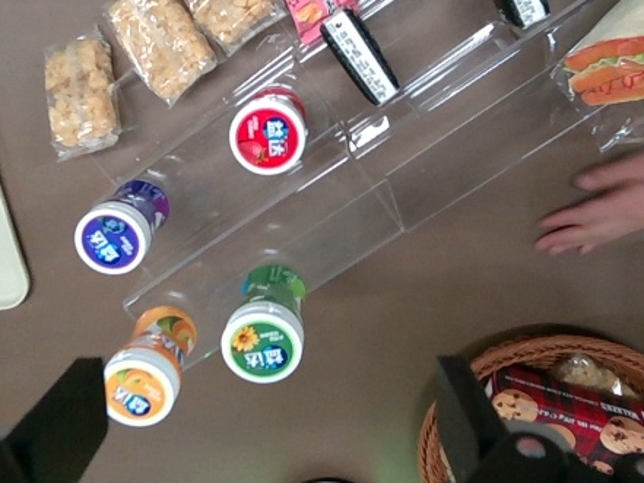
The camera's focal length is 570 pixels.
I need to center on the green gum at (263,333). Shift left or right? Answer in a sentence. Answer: It's left for the green gum at (263,333).
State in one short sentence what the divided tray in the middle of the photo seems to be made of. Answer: It seems to be made of clear plastic.
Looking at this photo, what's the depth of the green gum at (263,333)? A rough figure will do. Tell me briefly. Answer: Roughly 0.38 meters from the viewpoint.
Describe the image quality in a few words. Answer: Slightly soft and grainy, but readable
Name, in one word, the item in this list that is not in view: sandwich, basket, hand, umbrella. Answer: Umbrella
